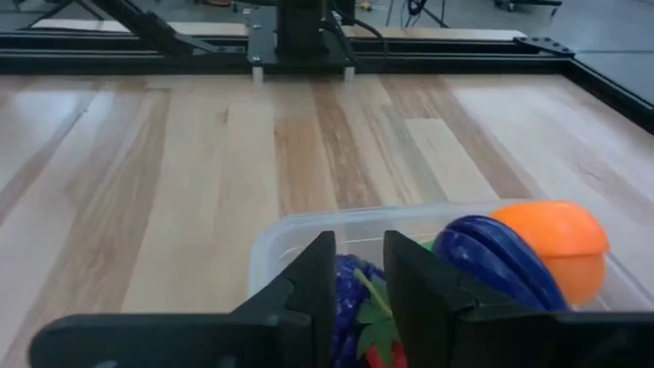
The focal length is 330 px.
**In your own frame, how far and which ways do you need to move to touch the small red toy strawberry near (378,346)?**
Right by 0.9 centimeters, then down by 4.6 centimeters, then forward by 0.1 centimeters.

